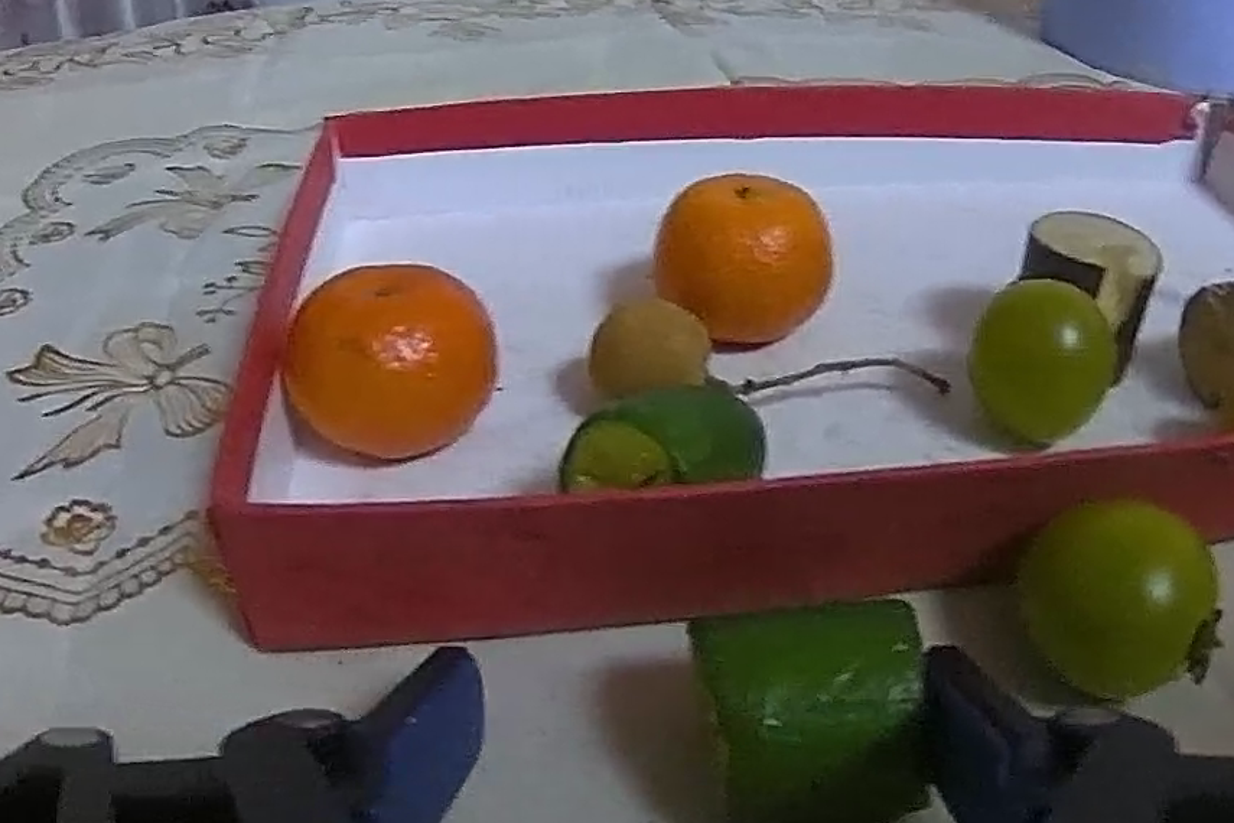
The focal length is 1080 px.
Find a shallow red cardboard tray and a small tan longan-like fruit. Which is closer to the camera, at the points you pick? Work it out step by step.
Shallow red cardboard tray: pixel (585, 555), depth ≈ 17.1 cm
Small tan longan-like fruit: pixel (647, 350), depth ≈ 22.3 cm
Depths: 17.1 < 22.3
Answer: shallow red cardboard tray
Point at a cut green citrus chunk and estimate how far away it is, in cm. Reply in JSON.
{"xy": [813, 715], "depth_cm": 13.7}
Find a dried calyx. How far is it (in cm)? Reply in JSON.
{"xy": [1202, 647], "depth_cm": 16.2}
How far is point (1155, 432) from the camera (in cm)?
24.5
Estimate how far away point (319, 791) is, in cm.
8.4
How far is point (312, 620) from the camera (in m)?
0.172
